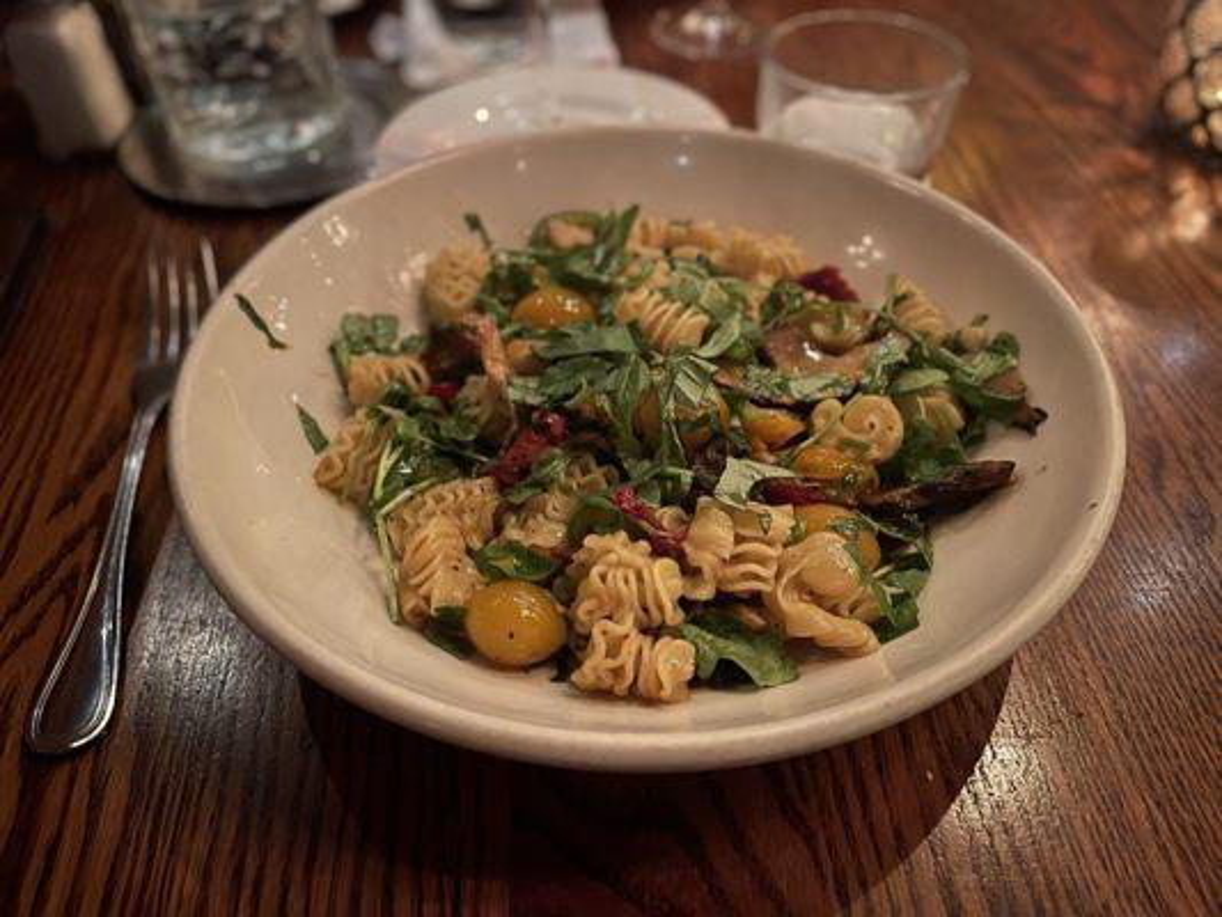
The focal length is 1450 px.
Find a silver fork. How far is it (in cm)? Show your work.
Location: (104, 597)
Edges: (63, 753), (205, 239)
Apparent size = sqrt((205 - 63)^2 + (753 - 239)^2) = 533 px
Actual size ≈ 15.4 cm
Distance = focal length * actual size / apparent size = 1450 * 15.4 / 533 = 41.9 cm
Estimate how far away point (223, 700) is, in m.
0.406
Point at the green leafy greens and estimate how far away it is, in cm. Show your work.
Location: (737, 649)
Edges: (679, 626), (796, 675)
Apparent size = sqrt((796 - 679)^2 + (675 - 626)^2) = 127 px
Actual size ≈ 3.3 cm
Distance = focal length * actual size / apparent size = 1450 * 3.3 / 127 = 37.7 cm
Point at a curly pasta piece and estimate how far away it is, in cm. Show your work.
Location: (636, 663)
Edges: (585, 656), (693, 672)
Apparent size = sqrt((693 - 585)^2 + (672 - 656)^2) = 109 px
Actual size ≈ 2.8 cm
Distance = focal length * actual size / apparent size = 1450 * 2.8 / 109 = 37.2 cm
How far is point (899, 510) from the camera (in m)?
0.418
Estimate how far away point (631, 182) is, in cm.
53.9
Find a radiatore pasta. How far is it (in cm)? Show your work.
Location: (663, 455)
Edges: (319, 455), (1035, 427)
Apparent size = sqrt((1035 - 319)^2 + (455 - 427)^2) = 717 px
Actual size ≈ 21.2 cm
Distance = focal length * actual size / apparent size = 1450 * 21.2 / 717 = 42.9 cm
